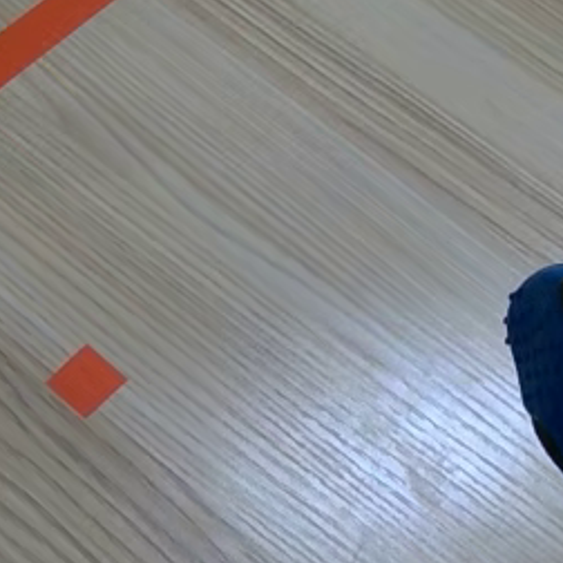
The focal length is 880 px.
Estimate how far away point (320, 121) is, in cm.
37.8
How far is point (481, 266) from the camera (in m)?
0.36
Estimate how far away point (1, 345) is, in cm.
30.8
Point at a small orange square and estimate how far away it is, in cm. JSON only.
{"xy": [90, 378], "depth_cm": 30.9}
